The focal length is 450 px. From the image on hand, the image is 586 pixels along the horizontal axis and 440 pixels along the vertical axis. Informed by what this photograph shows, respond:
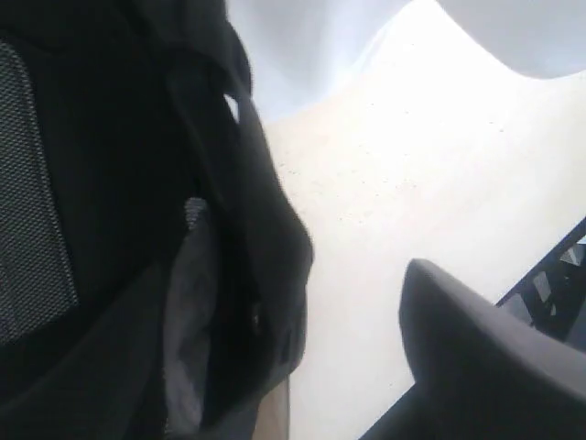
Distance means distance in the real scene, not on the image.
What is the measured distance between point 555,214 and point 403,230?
6.27 inches

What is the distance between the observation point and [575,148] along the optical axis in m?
0.412

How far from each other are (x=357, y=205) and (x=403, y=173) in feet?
0.157

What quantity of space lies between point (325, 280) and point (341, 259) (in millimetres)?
19

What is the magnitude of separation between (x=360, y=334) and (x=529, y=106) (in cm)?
24.7

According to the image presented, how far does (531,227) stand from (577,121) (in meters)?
0.114

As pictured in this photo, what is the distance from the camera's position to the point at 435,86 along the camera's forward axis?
35.9 centimetres

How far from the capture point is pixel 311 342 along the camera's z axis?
30.7 cm

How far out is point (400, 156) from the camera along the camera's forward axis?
1.129ft

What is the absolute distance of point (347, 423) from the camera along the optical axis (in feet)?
1.033

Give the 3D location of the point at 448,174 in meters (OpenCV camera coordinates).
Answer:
(0.125, -0.019, 0.360)

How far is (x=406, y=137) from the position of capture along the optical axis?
13.67 inches

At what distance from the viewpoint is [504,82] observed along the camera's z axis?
385mm

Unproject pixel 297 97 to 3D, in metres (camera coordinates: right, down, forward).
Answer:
(0.004, -0.067, 0.298)

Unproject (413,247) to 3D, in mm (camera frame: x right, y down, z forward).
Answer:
(92, 36, 342)

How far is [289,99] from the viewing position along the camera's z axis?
298 mm

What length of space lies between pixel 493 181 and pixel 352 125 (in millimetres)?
137

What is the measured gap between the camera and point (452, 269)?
35.4 centimetres
